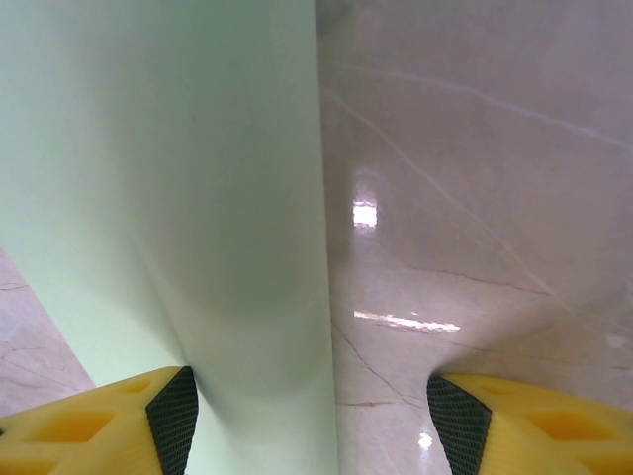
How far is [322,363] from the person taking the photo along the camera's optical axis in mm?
93

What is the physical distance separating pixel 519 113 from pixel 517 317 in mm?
39

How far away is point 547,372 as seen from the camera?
7.8 centimetres

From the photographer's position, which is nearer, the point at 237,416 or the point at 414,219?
the point at 414,219

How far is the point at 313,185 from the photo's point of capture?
0.214ft

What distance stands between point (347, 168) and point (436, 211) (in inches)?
0.63

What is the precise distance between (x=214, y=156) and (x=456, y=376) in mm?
68

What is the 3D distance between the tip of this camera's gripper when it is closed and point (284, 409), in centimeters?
1.8

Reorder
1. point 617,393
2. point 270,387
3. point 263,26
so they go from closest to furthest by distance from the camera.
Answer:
1. point 263,26
2. point 617,393
3. point 270,387

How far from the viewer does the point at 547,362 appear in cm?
7.6

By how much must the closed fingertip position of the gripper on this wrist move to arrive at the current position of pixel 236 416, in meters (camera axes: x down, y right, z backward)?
(0.016, -0.023, -0.018)

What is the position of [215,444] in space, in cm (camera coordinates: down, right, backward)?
(6.7, -3.1, -12.6)

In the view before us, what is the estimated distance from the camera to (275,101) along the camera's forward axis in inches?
2.29

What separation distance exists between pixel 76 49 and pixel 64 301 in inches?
2.91

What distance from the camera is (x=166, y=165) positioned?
7.1 cm

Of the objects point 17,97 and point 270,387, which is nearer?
point 17,97

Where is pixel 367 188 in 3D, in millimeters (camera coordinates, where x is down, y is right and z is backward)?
(-8, 9, -63)

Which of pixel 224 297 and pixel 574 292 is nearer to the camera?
pixel 574 292

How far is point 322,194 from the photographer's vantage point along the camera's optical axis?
2.60 inches

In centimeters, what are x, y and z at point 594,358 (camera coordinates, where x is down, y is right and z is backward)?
(2.3, 5.3, -7.2)

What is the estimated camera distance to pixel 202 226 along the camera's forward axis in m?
0.076

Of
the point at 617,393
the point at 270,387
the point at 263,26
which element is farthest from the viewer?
the point at 270,387

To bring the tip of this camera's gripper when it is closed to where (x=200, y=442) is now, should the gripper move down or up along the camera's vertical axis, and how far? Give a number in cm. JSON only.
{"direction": "down", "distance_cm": 3.2}

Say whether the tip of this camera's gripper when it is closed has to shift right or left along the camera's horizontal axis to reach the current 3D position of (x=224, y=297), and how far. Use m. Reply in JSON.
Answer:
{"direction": "left", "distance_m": 0.021}

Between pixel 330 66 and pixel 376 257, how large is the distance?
0.111ft

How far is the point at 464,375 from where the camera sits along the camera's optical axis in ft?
0.273
